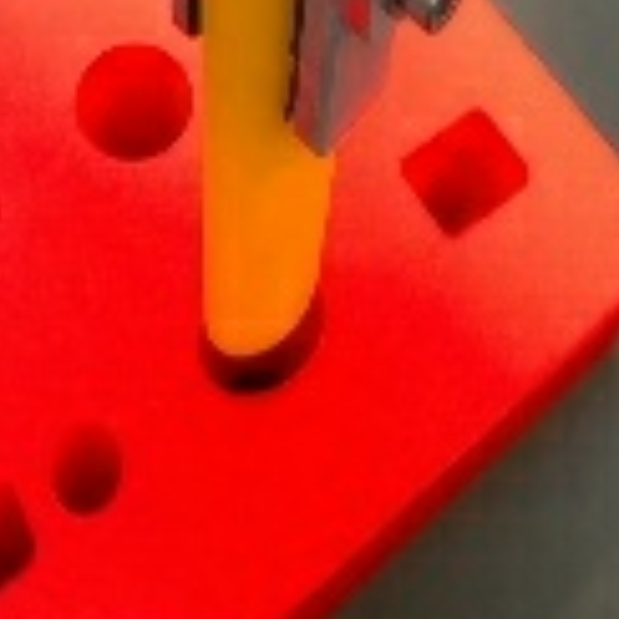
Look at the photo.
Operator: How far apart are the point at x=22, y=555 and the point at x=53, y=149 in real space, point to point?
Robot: That's roughly 8 cm.
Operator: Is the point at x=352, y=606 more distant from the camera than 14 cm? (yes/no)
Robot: Yes
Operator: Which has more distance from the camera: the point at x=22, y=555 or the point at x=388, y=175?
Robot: I'd go with the point at x=388, y=175.
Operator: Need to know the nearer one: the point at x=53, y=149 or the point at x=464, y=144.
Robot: The point at x=53, y=149 is nearer the lens.
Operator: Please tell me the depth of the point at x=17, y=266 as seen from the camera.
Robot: I'd say 21 cm.
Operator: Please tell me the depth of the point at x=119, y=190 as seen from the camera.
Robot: The camera is 22 cm from the point at x=119, y=190.
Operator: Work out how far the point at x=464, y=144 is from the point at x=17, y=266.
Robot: They're about 14 cm apart.
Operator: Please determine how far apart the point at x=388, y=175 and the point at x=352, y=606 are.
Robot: roughly 9 cm
